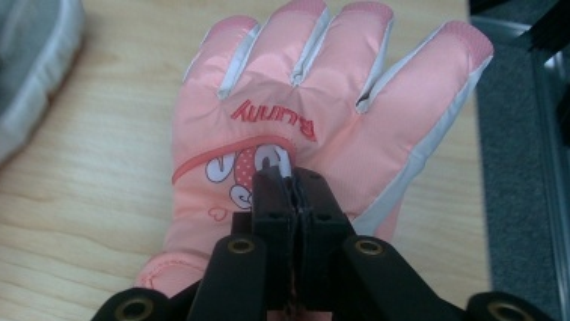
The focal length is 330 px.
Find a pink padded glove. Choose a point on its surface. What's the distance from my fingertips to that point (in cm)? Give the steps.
Where the fingertips would meet: pixel (278, 199), depth ≈ 11.2 cm
Pink padded glove: pixel (291, 101), depth ≈ 14.2 cm
Ahead = object depth - fingertip depth = 14.2 - 11.2 = 3.0 cm
Right of the fingertips ≈ 0.8 cm
Down from the fingertips ≈ -4.1 cm
Straight-line distance = √(ahead² + right² + down²) = √(3.0² + 0.8² + (-4.1)²) = 5.1 cm
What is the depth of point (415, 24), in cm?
22.5
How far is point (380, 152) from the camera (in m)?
0.127
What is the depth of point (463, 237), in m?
0.171
